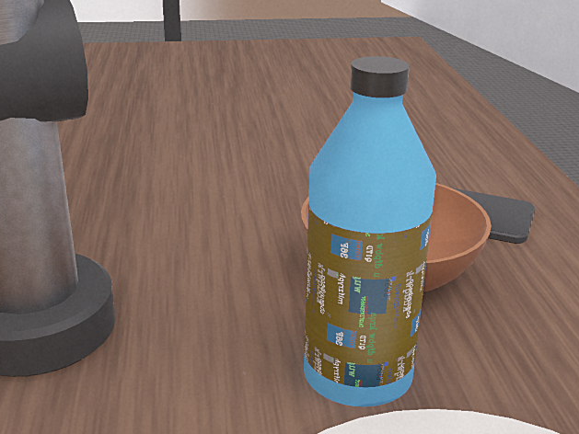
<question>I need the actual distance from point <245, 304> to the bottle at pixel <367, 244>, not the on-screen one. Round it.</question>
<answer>Just about 17 cm.</answer>
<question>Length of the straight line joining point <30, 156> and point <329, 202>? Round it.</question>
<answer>Roughly 17 cm in a straight line.</answer>
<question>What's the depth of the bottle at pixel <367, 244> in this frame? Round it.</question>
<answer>About 41 cm.</answer>
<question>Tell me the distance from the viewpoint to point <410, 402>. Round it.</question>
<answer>46 cm, roughly.</answer>
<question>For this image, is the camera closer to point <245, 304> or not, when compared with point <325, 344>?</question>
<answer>No</answer>
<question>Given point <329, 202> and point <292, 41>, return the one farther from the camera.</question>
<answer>Point <292, 41> is further away.</answer>
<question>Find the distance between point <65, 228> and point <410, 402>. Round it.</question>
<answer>About 24 cm.</answer>
